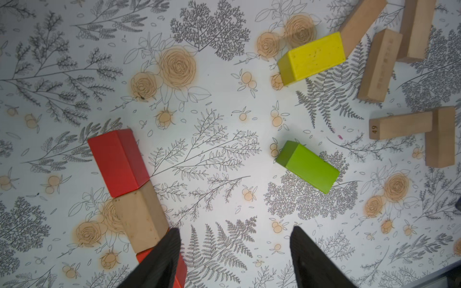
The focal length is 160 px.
I need to move sideways to line up with the green block @ [308, 166], and the move is 3.3 inches to the right.
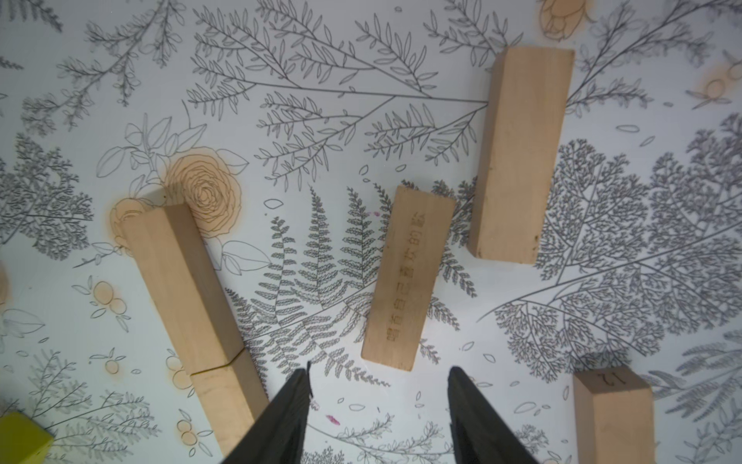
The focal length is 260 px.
I need to move sideways to line up with the engraved tan block @ [408, 277], and the move is 0.5 inches to the right.
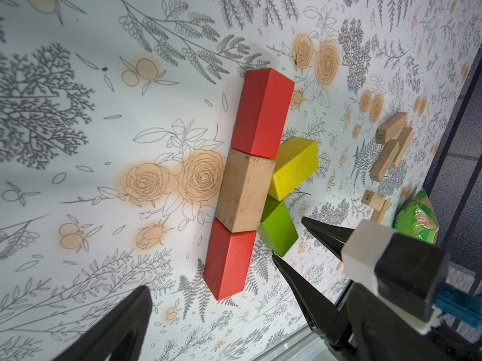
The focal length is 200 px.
I need to move sideways to line up with the red block @ [262, 112], and the move is 0.5 inches to the right.
